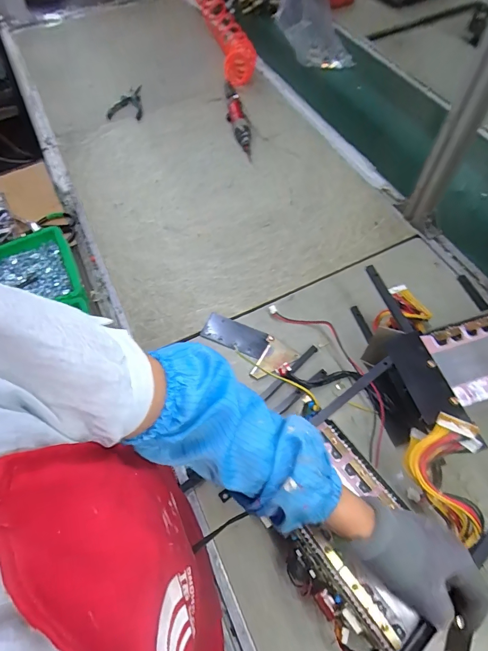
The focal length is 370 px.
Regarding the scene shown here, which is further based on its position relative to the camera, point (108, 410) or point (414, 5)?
point (414, 5)

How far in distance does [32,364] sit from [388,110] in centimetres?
120.9

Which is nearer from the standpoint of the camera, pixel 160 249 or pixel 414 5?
pixel 160 249

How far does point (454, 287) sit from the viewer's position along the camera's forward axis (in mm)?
684

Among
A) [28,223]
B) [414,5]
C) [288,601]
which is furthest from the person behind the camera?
[414,5]

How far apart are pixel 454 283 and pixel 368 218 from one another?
21.3 cm

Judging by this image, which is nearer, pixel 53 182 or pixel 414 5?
pixel 53 182

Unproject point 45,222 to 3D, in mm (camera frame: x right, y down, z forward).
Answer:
(-421, -218, 780)

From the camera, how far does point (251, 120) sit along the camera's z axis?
2.996 feet

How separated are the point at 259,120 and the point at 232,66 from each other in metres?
0.23

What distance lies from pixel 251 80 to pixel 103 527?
1.11 meters

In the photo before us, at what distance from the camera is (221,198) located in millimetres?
835

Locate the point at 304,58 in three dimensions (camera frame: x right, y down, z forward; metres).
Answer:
(0.167, -0.737, 1.019)

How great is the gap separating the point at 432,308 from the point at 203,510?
1.693ft

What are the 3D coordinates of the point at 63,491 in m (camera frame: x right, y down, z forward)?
(-0.090, 0.083, 0.184)

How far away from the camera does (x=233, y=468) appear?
30.8cm

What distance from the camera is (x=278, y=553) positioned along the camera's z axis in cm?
50.9

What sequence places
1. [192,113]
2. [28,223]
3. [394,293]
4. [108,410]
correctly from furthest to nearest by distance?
1. [192,113]
2. [28,223]
3. [394,293]
4. [108,410]

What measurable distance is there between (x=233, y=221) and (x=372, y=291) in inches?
12.94

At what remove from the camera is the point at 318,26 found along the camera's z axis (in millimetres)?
1024

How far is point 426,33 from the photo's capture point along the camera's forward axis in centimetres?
103.1

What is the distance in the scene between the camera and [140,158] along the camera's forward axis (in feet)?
3.02

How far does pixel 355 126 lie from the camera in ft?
3.69
